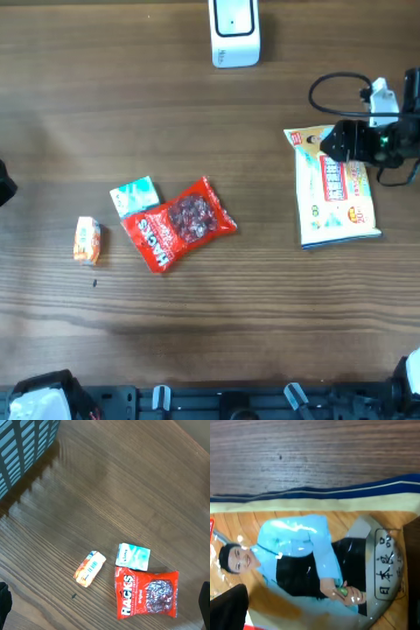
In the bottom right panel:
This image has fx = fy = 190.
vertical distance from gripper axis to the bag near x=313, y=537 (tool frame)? 1.4 in up.
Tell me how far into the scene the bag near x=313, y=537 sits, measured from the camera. Roughly 3.0 in.
